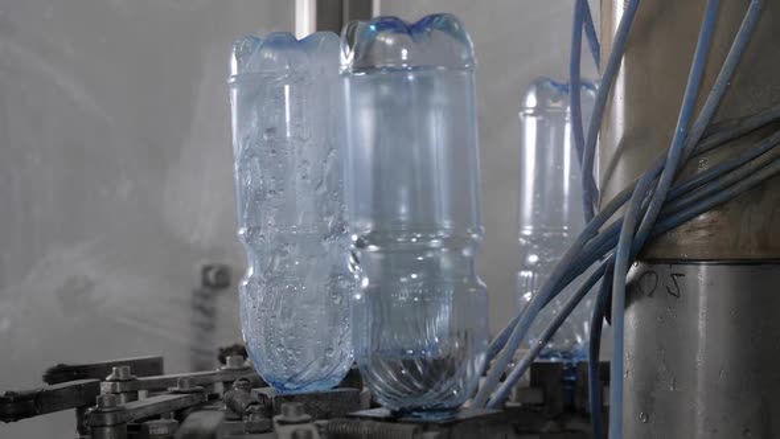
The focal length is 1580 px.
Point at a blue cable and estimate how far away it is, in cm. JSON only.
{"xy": [546, 336], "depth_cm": 112.2}
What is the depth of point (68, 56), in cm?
147.0
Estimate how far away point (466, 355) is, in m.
1.022
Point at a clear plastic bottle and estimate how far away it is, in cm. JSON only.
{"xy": [414, 209], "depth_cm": 104.3}
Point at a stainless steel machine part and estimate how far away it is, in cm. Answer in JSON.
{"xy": [103, 369], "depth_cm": 124.5}
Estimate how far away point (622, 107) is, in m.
1.044
